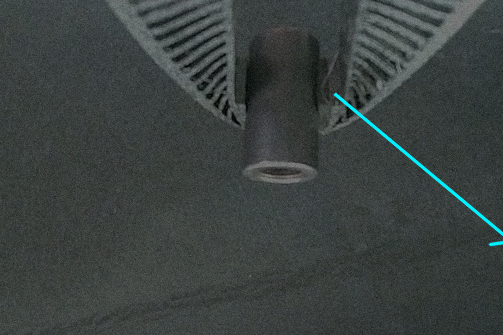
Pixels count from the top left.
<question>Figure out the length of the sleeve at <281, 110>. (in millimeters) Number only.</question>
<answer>42</answer>
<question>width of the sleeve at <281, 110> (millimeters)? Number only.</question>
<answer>19</answer>
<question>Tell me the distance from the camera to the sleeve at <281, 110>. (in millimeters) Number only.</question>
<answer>119</answer>
